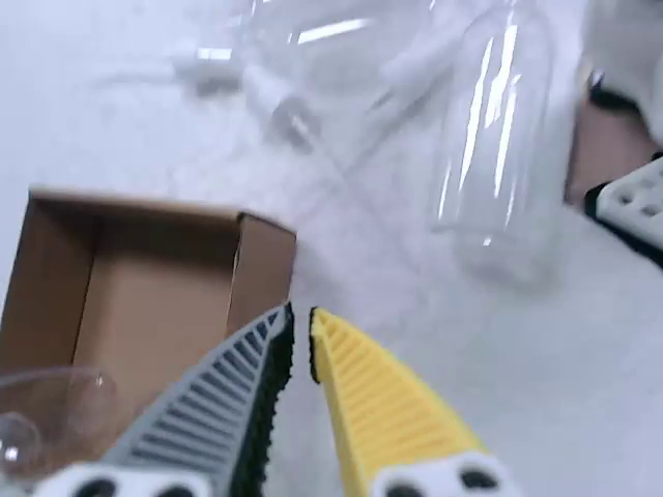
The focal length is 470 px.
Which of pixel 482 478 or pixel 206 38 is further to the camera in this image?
pixel 206 38

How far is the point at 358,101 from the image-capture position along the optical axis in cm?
25.9

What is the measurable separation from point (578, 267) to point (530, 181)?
0.142ft

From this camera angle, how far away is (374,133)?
0.252 m

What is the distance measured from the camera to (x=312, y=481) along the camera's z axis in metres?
0.244

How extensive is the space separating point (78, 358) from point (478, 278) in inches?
10.37

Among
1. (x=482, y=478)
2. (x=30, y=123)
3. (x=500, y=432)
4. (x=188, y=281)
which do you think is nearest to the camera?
(x=482, y=478)

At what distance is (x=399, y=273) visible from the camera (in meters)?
0.238

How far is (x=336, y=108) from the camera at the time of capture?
26.6cm

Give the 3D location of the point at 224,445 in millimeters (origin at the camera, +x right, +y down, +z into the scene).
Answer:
(-20, 35, 83)

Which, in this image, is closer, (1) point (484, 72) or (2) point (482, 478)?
(2) point (482, 478)

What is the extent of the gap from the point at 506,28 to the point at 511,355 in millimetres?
156

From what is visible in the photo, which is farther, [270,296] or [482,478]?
[270,296]

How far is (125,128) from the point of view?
0.349m

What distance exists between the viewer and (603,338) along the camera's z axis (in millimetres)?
194

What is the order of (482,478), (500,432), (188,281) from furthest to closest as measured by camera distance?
(188,281)
(500,432)
(482,478)

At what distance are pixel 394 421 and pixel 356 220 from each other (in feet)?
0.551

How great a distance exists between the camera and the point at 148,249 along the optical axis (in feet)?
1.009

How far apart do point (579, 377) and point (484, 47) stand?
0.160 meters

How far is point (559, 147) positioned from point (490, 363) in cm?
10.2

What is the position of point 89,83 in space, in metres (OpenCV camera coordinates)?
(-0.198, -0.131, 0.376)

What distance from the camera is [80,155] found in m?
0.369

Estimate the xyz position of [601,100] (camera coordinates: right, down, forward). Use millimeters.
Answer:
(115, -64, 205)
